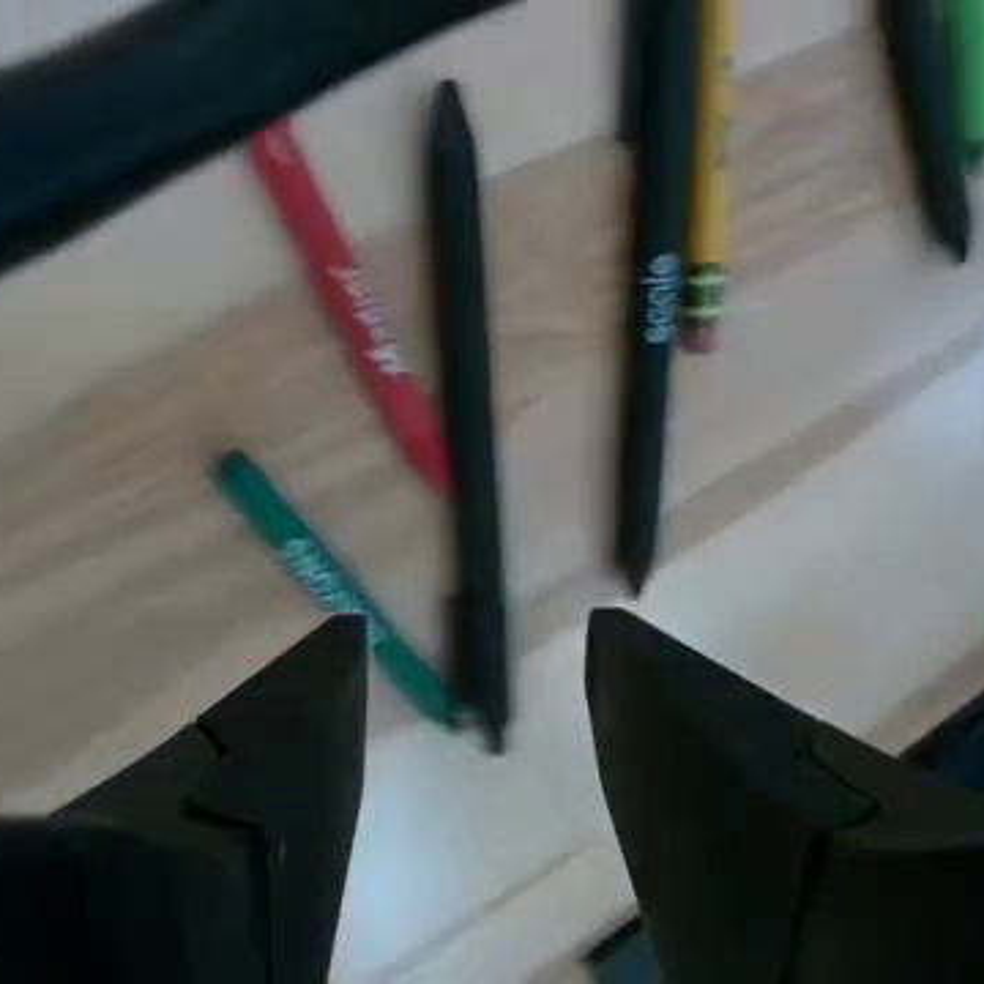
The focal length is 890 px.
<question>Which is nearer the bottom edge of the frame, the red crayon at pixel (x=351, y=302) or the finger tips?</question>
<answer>The finger tips.</answer>
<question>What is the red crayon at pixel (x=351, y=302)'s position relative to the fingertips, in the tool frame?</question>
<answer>Left 0.020 meters, up 0.034 meters and forward 0.070 meters.</answer>
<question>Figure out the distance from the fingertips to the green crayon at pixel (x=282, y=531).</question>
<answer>0.070 meters.</answer>
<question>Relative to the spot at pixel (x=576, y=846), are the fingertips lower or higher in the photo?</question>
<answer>Higher.</answer>
